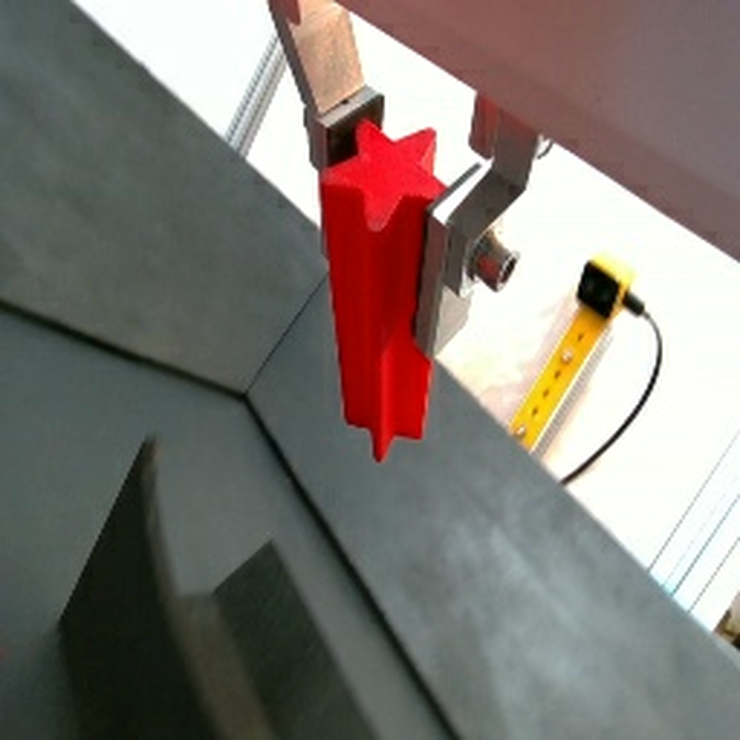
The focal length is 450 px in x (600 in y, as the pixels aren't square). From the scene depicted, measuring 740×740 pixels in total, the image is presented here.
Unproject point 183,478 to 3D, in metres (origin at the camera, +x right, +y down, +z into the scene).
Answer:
(-0.127, 0.057, 0.324)

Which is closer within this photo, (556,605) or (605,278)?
(556,605)

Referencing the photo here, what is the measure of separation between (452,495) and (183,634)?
302mm

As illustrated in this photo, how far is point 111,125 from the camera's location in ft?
1.274

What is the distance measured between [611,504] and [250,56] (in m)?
0.985

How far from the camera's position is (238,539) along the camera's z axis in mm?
317

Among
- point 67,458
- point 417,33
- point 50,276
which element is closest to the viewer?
point 417,33

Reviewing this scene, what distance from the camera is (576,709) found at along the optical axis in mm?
316

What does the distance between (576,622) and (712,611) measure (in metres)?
0.172

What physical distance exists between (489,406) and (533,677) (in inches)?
10.96

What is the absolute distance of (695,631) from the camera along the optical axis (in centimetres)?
35.0

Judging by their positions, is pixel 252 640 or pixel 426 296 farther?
pixel 252 640

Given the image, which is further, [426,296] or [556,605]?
[556,605]

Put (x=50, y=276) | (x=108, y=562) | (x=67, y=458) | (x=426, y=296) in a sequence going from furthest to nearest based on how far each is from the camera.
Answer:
(x=50, y=276) > (x=67, y=458) > (x=108, y=562) > (x=426, y=296)

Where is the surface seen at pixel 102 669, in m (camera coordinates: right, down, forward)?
(-0.098, 0.084, 0.170)

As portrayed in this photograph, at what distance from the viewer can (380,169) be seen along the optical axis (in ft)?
0.405

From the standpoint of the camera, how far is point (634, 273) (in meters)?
0.462

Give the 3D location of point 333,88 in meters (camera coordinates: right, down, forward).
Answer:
(-0.008, -0.061, 0.128)

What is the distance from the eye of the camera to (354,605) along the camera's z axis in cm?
35.5

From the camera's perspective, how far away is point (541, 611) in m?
0.356

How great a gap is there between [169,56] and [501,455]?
88.3 centimetres

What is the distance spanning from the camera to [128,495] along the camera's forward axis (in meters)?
0.180

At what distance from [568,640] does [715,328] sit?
1.014 feet
